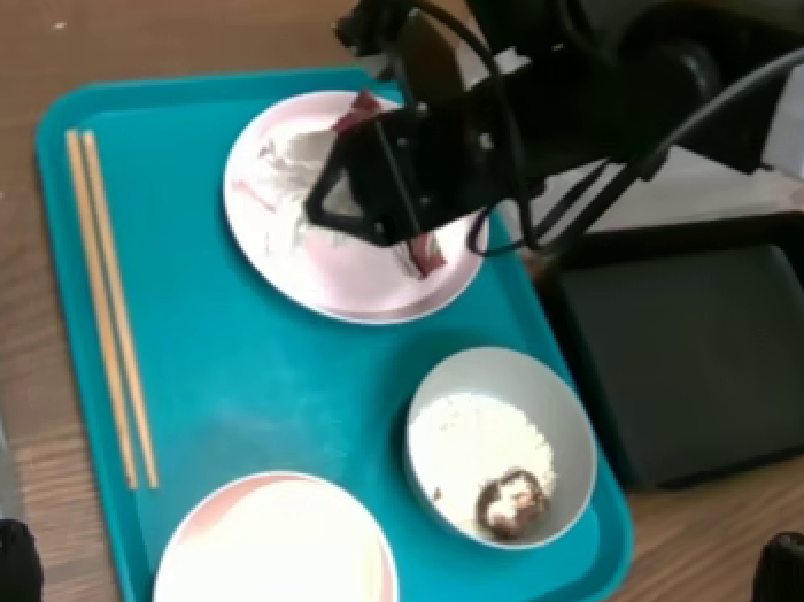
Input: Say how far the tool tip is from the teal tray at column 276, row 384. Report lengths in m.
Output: The teal tray is 0.374 m away.
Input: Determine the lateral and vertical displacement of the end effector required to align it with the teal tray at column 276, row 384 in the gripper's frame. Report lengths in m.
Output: Shift 0.076 m left and 0.179 m down.
